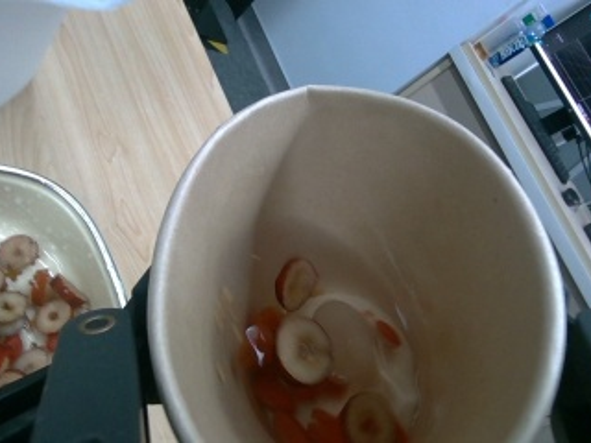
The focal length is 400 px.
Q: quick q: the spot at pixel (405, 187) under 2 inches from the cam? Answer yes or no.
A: No.
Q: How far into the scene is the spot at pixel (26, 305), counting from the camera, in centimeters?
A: Approximately 18 centimeters.
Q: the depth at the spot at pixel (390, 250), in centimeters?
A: Approximately 12 centimeters.
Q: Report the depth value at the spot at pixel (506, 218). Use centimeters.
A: Approximately 8 centimeters.
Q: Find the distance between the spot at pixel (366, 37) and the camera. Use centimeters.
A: Approximately 146 centimeters.
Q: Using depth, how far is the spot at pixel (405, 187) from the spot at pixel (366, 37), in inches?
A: Approximately 60 inches.
